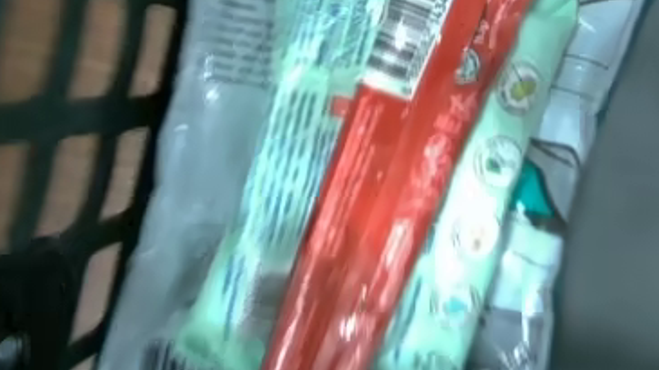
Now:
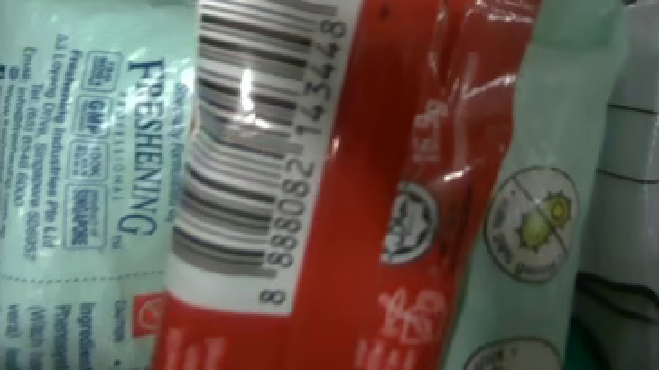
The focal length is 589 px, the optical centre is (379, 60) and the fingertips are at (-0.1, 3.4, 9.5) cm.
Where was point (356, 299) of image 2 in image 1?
[441, 95]
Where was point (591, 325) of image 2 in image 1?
[537, 162]
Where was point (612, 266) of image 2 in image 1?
[555, 134]
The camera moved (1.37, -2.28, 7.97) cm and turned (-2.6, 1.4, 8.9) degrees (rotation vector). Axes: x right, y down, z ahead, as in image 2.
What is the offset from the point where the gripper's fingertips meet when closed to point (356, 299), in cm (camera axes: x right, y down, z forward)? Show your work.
In image 1: (441, 95)
Lens distortion: small
Without the rotation = (441, 95) rotated by (2.6, -1.4, -8.9) degrees = (429, 59)
Disparity in y = 59 − 299 = -240 px
Pixels from centre = 59 − 60 = -1 px
Depth = (focal length × move down − pixels from centre × move ahead) ÷ disparity = (589 × (-2.28) − (-1) × 7.97) ÷ (-240) = (-1342.92 − (-7.97)) ÷ (-240) = -1334.95 ÷ (-240) = 5.6 cm
Right of the camera = (x − centre x) × depth ÷ focal length = (356 − 379) × 5.6 ÷ 589 = -0.2 cm
Down from the camera = (y − centre y) × depth ÷ focal length = (299 − 60) × 5.6 ÷ 589 = 2.3 cm
Offset = (right, down, depth) − fingertips = (-0.2, 2.3, 5.6) − (-0.1, 3.4, 9.5) = (-0.1, -1.1, -3.9) cm
Would closing now pinch that exact spot? no
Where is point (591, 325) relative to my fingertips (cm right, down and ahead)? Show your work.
In image 1: (537, 162)
Lens distortion: small
Without the rotation = (537, 162) rotated by (2.6, -1.4, -8.9) degrees = (532, 110)
Disparity in y = 110 − 325 = -215 px
Pixels from centre = 110 − 60 = 50 px
Depth = (focal length × move down − pixels from centre × move ahead) ÷ disparity = (589 × (-2.28) − 50 × 7.97) ÷ (-215) = (-1342.92 − 398.5) ÷ (-215) = -1741.42 ÷ (-215) = 8.1 cm
Right of the camera = (x − centre x) × depth ÷ focal length = (591 − 379) × 8.1 ÷ 589 = 2.9 cm
Down from the camera = (y − centre y) × depth ÷ focal length = (325 − 60) × 8.1 ÷ 589 = 3.6 cm
Offset = (right, down, depth) − fingertips = (2.9, 3.6, 8.1) − (-0.1, 3.4, 9.5) = (3.0, 0.2, -1.4) cm
Would closing now pinch that exact spot? maybe
